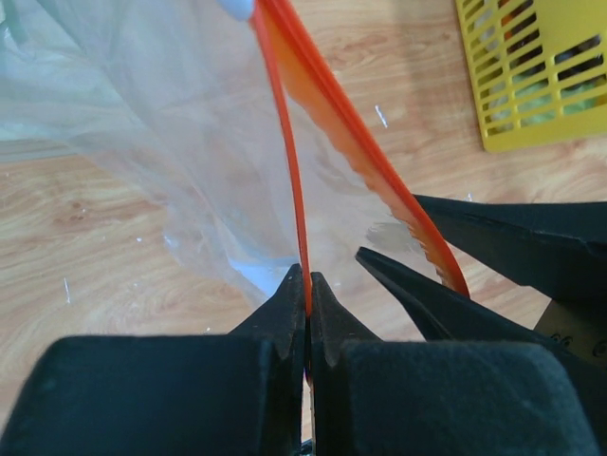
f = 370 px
The range from the camera to the surface at 321,38 is 15.3 inches.
The segment joining the surface at 321,38 and the surface at 152,146 has a length of 8.2 inches.
The estimated depth of the surface at 30,312 from the camera is 12.0 inches.
In camera coordinates, the surface at 64,85 has a depth of 12.3 inches.
